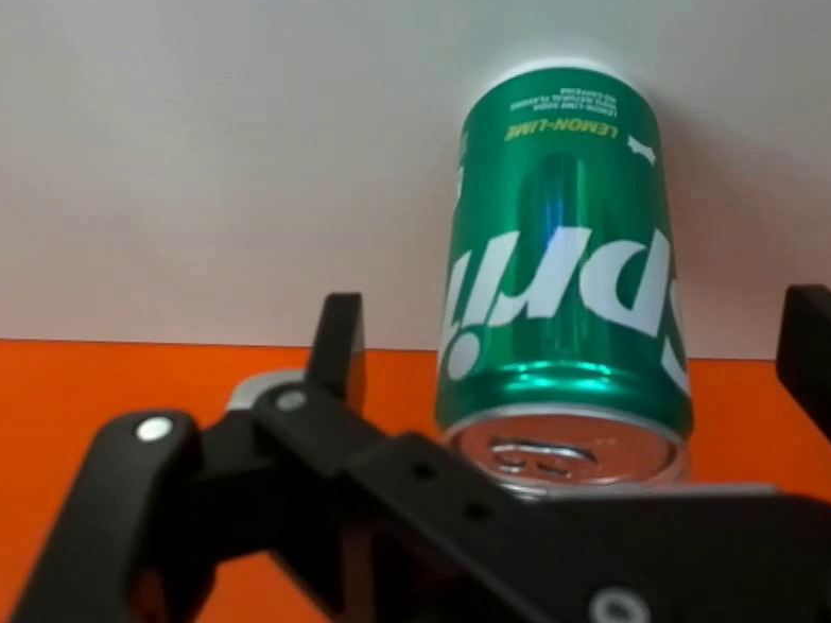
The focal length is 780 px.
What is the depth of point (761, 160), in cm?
23.7
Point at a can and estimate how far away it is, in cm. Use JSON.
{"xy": [563, 412], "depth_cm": 15.1}
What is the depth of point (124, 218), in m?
0.293
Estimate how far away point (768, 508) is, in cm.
9.5
